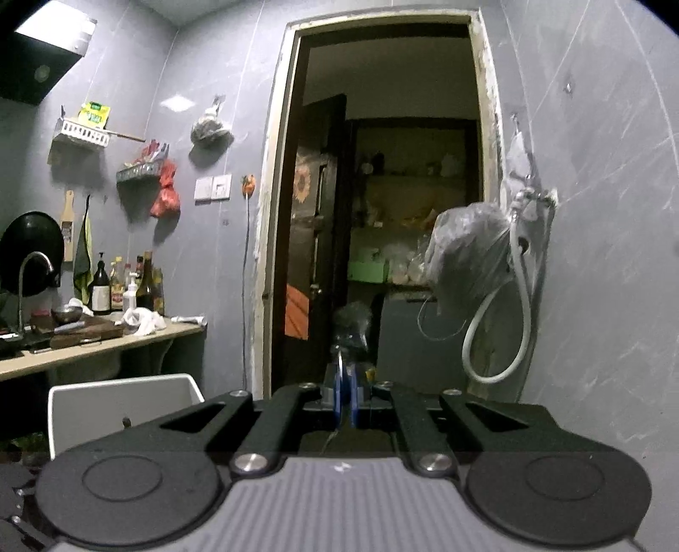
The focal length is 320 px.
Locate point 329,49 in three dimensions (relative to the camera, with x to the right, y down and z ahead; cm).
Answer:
(-8.8, -146.0, 146.0)

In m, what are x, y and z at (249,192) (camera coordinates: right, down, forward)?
(-0.325, -0.352, 1.013)

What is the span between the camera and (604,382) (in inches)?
13.17

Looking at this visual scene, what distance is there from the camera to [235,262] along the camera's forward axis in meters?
1.046

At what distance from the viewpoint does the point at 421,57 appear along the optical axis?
1423mm

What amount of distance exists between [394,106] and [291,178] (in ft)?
4.441

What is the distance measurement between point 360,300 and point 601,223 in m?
1.845

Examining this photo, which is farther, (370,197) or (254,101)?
(370,197)

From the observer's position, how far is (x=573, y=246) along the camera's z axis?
506 mm

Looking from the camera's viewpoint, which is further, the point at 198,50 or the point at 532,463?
the point at 198,50

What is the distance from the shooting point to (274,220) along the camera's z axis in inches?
40.96

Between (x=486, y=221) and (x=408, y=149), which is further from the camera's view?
(x=408, y=149)

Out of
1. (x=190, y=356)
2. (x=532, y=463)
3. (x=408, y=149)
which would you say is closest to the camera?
(x=532, y=463)

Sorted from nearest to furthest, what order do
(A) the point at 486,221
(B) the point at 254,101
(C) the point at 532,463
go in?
1. (C) the point at 532,463
2. (A) the point at 486,221
3. (B) the point at 254,101

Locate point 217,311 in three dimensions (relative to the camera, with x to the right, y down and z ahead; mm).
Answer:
(-456, 58, 1079)

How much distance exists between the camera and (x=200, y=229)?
3.549 feet

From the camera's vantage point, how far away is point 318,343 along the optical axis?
5.899ft

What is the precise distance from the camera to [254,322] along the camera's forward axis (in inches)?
40.96

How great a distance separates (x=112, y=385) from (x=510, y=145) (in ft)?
3.300

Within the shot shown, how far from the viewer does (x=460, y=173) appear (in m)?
1.932

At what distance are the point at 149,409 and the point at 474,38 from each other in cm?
130.8

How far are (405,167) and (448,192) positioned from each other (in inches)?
14.24

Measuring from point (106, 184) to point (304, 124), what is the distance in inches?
48.54
